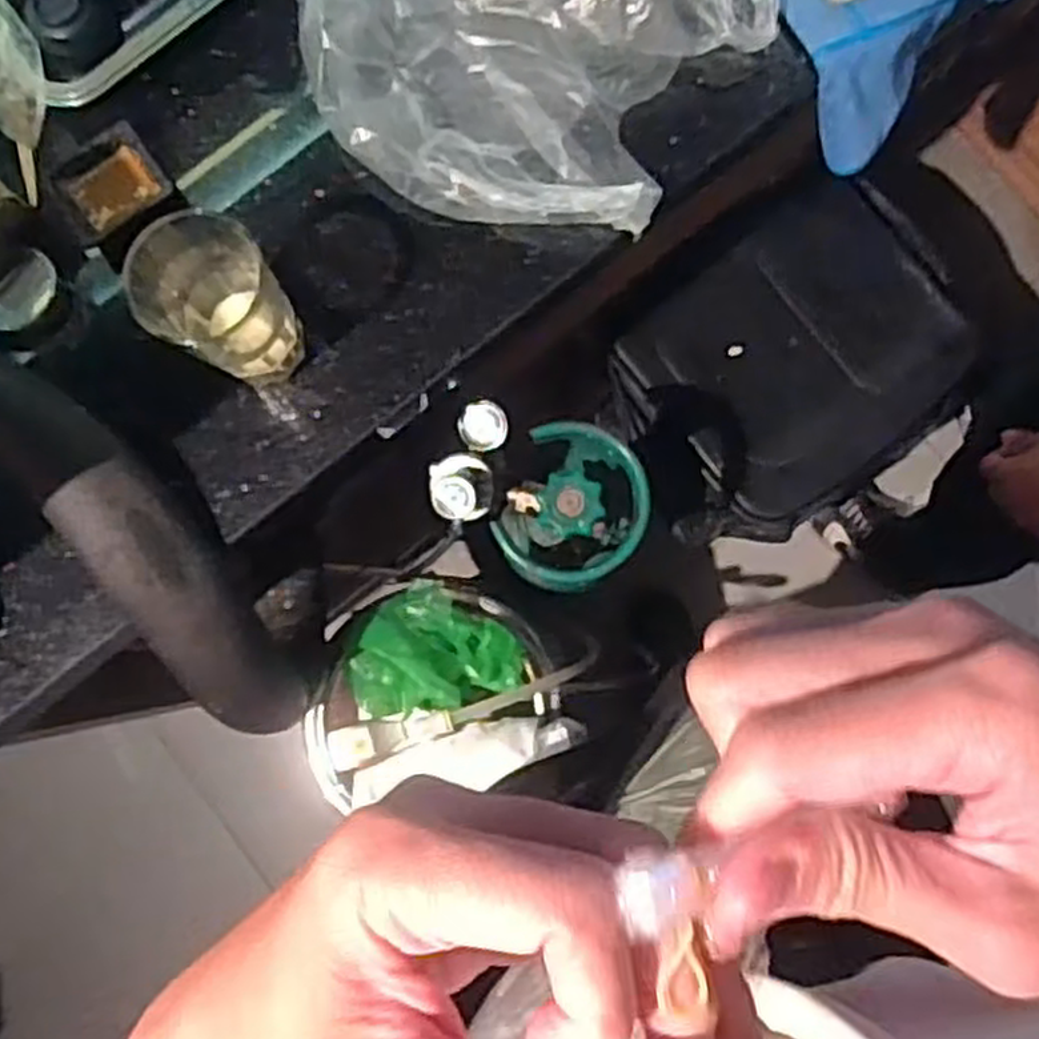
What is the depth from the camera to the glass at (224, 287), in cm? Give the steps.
Edge pixels: (125, 258), (305, 351)
Physical span parallel to the image plane ≈ 13.7 cm
Span in pixels = √((305 − 125)² + (351 − 258)²) = 203 px
Focal length ≈ 960 px
Depth = focal length × physical span / span in pixels = 960 × 13.7 / 203 = 64.8 cm
